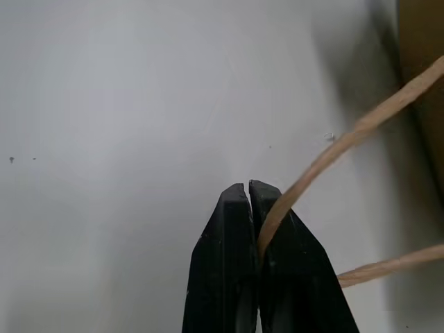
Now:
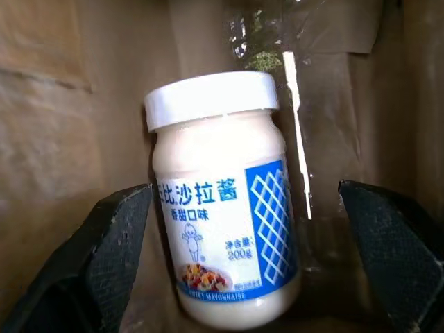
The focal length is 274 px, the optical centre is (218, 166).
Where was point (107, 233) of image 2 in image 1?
on the gripper
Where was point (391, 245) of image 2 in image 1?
on the gripper
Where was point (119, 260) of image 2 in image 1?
on the gripper
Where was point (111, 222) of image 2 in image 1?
on the gripper
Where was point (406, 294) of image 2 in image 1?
on the gripper
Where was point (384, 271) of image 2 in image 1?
on the gripper
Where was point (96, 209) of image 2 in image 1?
on the gripper
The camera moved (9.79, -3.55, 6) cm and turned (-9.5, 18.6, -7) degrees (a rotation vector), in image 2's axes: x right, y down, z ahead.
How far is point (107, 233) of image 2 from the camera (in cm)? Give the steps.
In image 1: it moves with the camera, so can't triangulate
Estimated depth: about 6.5 cm
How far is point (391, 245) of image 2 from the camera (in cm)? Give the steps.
In image 1: it moves with the camera, so can't triangulate
Estimated depth: about 7.2 cm
